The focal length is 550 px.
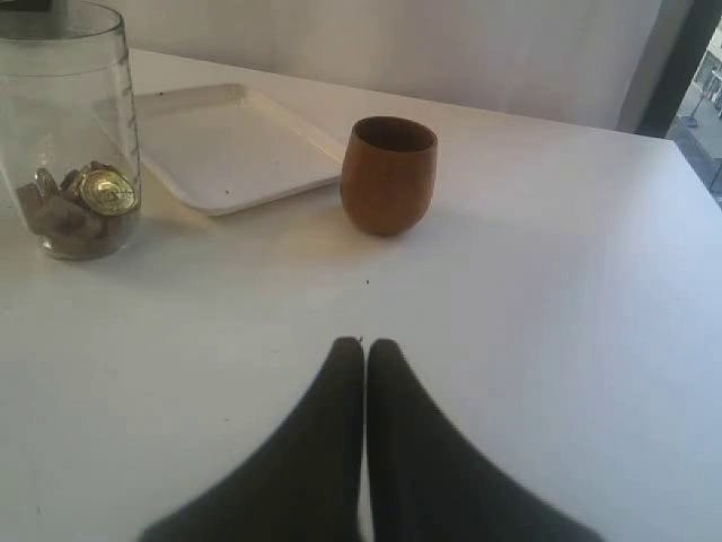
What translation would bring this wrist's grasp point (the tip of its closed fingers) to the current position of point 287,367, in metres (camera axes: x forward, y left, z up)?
(0.203, 0.044, -0.036)

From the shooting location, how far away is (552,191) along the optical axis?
0.545 m

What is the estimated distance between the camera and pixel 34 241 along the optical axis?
38.9 cm

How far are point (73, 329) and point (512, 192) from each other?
388mm

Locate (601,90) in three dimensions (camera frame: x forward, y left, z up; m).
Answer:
(0.687, -0.297, 0.192)

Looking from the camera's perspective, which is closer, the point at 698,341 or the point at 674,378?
the point at 674,378

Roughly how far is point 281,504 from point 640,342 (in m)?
0.374

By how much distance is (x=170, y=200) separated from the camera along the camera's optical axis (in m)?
0.452

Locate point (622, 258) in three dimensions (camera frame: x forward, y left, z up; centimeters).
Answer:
(46.1, -21.6, -0.9)

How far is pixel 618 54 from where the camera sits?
26.10 inches

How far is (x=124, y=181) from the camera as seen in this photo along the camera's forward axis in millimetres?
366

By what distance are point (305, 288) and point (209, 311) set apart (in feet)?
0.215

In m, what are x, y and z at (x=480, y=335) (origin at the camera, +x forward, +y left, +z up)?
(0.363, -0.078, -0.058)

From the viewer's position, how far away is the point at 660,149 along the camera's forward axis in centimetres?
66.4

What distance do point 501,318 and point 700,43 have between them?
489 millimetres

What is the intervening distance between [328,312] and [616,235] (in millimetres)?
280

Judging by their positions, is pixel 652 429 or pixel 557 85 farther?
pixel 557 85

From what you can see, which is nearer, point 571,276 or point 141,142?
point 571,276

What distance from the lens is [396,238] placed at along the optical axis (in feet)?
1.460

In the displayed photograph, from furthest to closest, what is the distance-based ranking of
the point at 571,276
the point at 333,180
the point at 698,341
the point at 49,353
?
the point at 333,180 → the point at 571,276 → the point at 698,341 → the point at 49,353

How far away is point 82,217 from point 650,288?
40.9 cm

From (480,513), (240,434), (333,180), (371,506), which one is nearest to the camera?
(480,513)

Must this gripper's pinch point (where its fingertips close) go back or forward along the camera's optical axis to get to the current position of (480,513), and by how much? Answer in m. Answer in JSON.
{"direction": "back", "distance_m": 0.060}

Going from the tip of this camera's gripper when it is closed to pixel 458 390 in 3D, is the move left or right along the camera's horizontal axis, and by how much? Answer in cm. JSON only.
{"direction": "right", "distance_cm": 5.6}

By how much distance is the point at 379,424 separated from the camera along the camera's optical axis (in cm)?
8.5

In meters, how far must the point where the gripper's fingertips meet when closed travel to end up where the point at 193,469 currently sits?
0.181

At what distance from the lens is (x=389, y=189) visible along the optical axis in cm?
40.6
